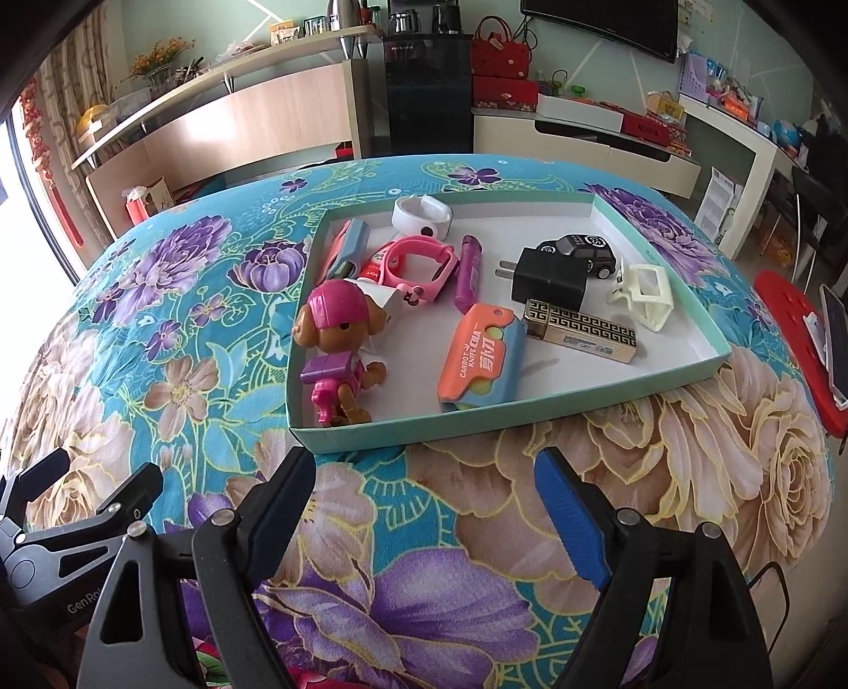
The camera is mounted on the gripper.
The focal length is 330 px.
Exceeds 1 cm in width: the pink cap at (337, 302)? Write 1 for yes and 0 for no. 1
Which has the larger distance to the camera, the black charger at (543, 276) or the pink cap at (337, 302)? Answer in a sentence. Between the black charger at (543, 276) and the pink cap at (337, 302), the more distant from the lens is the black charger.
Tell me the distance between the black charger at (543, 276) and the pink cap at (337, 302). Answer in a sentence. From the black charger at (543, 276) to the pink cap at (337, 302) it is 134 mm.
